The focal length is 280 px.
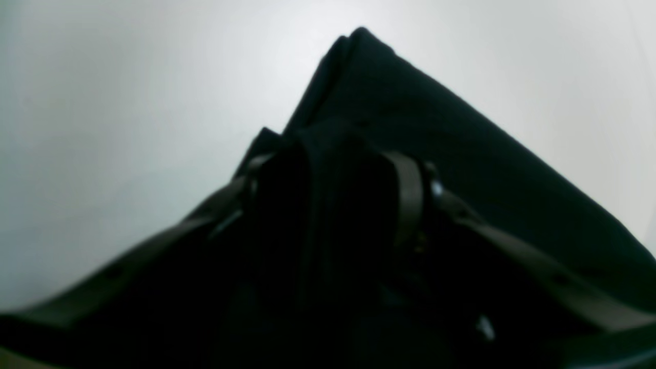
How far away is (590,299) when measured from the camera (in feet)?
0.168

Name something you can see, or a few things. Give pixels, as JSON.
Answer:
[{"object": "T-shirt", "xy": [461, 153]}]

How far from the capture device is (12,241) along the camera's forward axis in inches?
4.95

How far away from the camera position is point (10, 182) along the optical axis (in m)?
0.125
